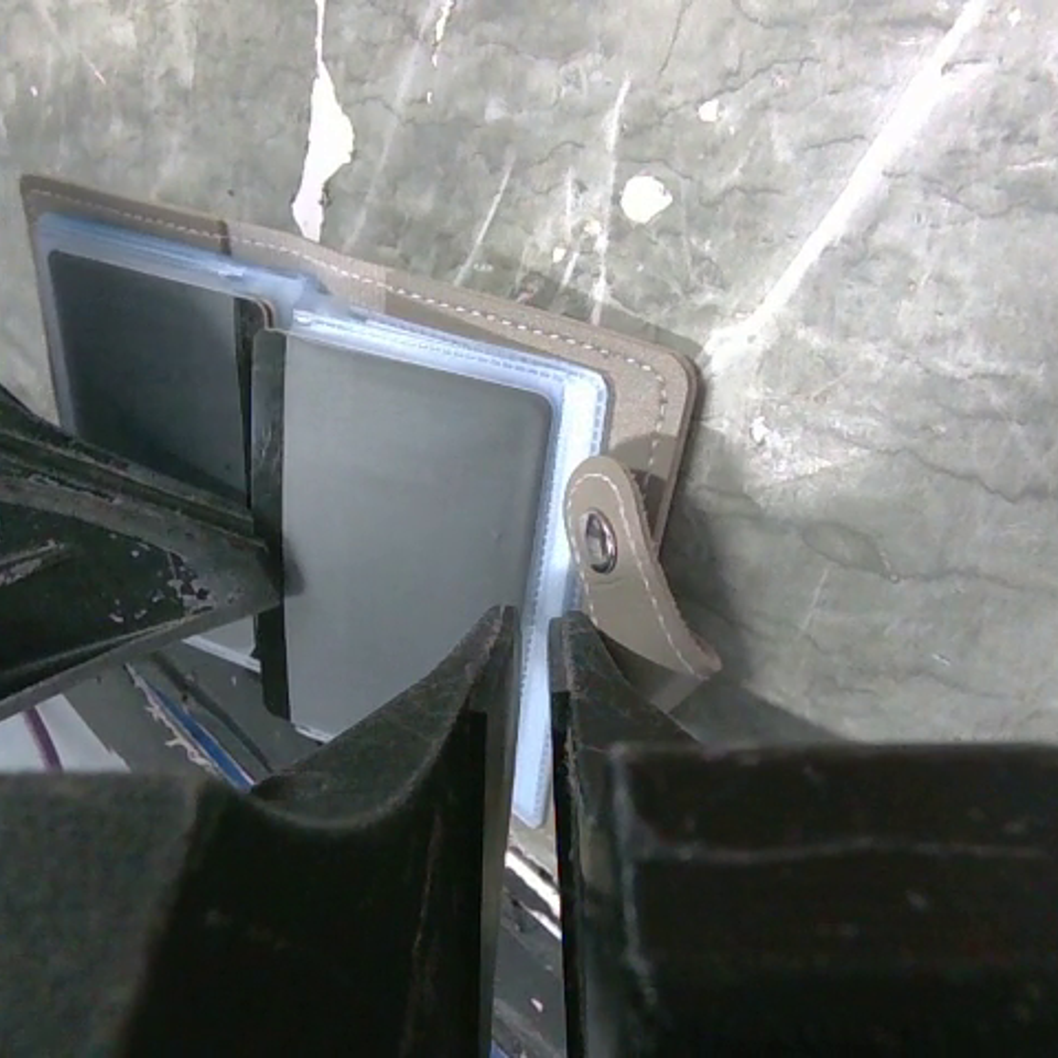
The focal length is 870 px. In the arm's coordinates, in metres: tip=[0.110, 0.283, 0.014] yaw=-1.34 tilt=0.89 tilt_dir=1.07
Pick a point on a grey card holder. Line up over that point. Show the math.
Grey card holder: pixel (404, 424)
Going straight down, the gripper lands at: (581, 607)
Offset right in the picture ≈ -0.023 m
Offset up in the picture ≈ 0.033 m
Picture right, in the arm's axes = (cos(yaw), sin(yaw)) = (cos(-1.34), sin(-1.34)) = (0.229, -0.973)
Picture up, in the arm's axes = (-sin(yaw), cos(yaw)) = (0.973, 0.229)
Move = offset right × picture right + offset up × picture up = -0.023 × (0.229, -0.973) + 0.033 × (0.973, 0.229) = (0.027, 0.030) m
Goal = tip + move = (0.110, 0.283) + (0.027, 0.030) = (0.137, 0.313) m
Distance to move = √(0.027² + 0.030²) = 0.040 m
Lined up before moving (within 0.02 m)? 0.040 ≥ 0.02, so no
